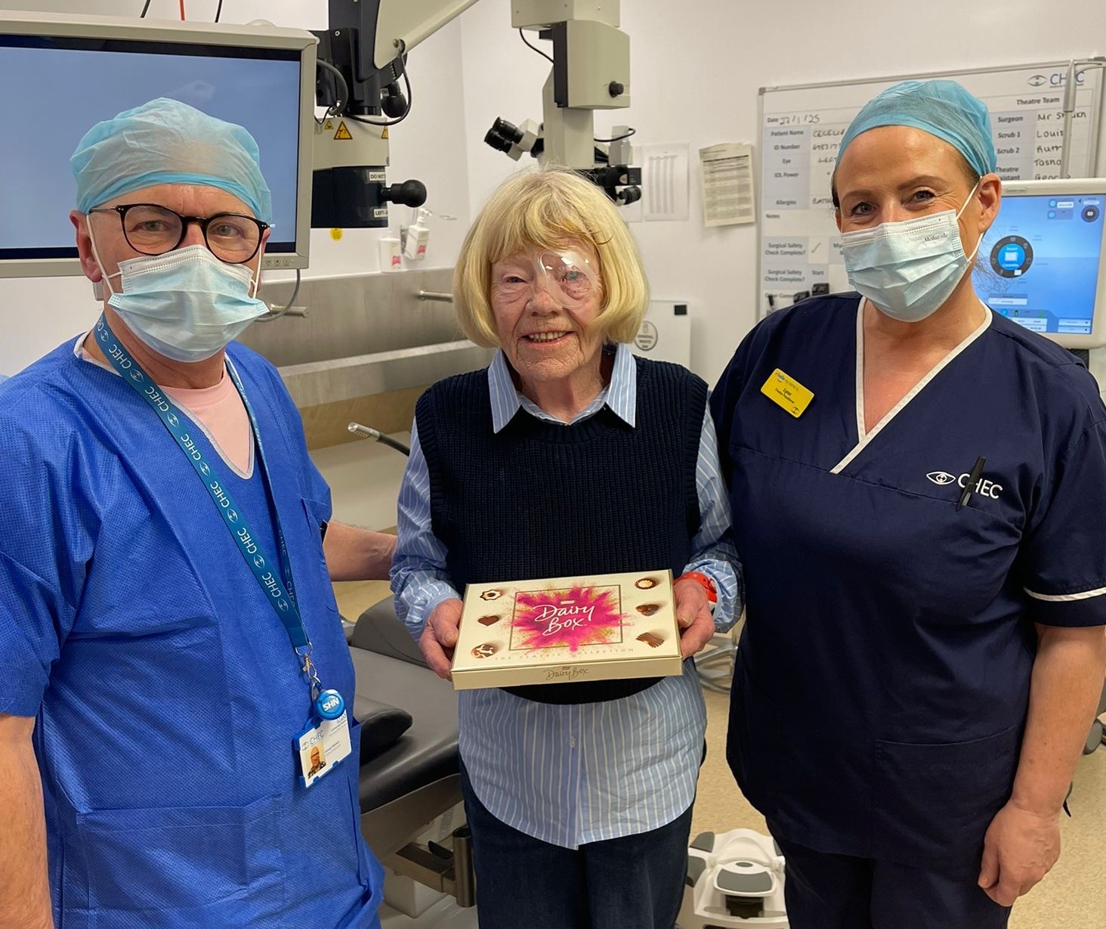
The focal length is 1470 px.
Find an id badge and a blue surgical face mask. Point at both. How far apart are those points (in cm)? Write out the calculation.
Id badge: pixel (322, 747), depth ≈ 128.1 cm
Blue surgical face mask: pixel (186, 302), depth ≈ 120.0 cm
Offset across the image ≈ 39.1 cm
Depth offset = 128.1 - 120.0 = 8.1 cm
Straight-line distance = √(offset across the image² + depth offset²) = √(39.1² + 8.1²) = 39.9 cm
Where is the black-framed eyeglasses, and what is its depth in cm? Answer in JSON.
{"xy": [175, 228], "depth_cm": 122.1}
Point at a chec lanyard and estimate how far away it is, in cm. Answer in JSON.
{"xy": [221, 498], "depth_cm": 123.6}
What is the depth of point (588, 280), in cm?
137.5
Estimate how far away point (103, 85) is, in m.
1.59
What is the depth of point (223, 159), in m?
1.23
